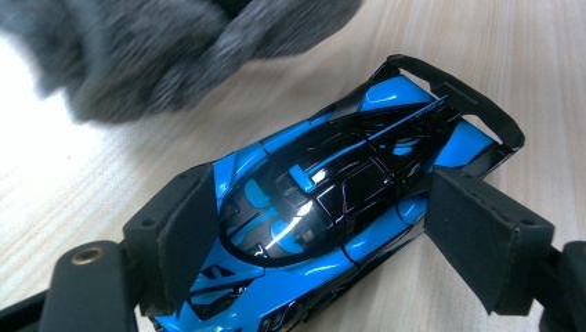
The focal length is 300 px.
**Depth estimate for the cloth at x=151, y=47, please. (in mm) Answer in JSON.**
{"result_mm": 103}

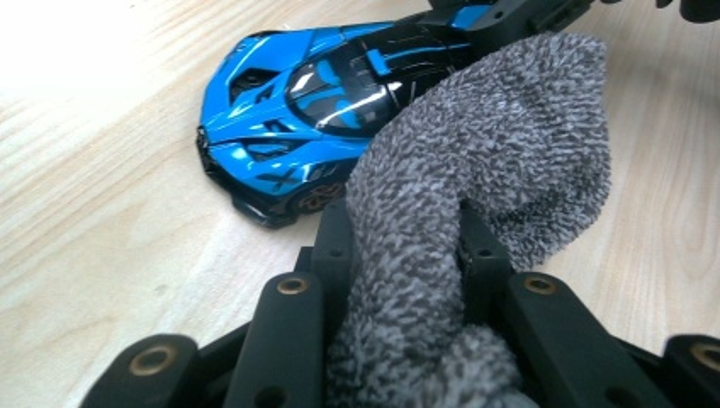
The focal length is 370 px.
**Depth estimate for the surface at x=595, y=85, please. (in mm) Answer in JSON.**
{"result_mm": 84}

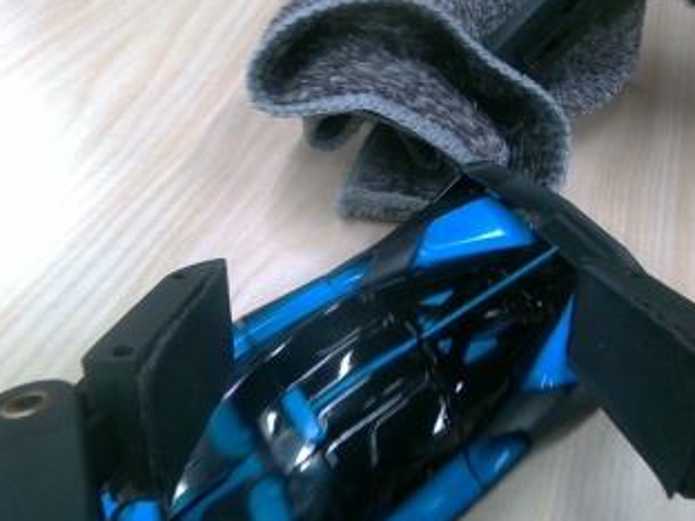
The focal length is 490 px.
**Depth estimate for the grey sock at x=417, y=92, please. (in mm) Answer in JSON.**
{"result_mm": 145}

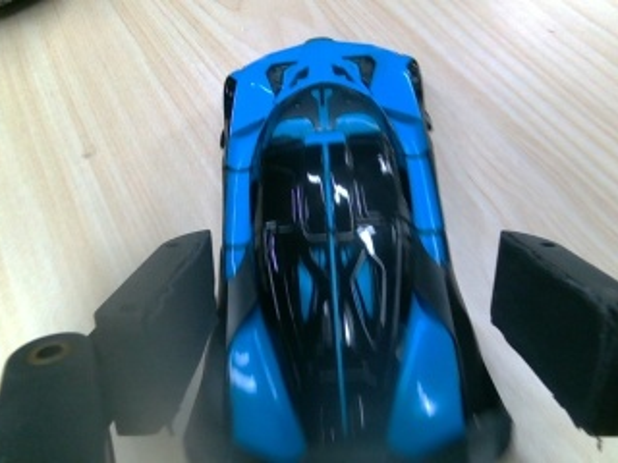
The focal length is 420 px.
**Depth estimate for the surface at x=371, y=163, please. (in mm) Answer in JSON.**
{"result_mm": 114}

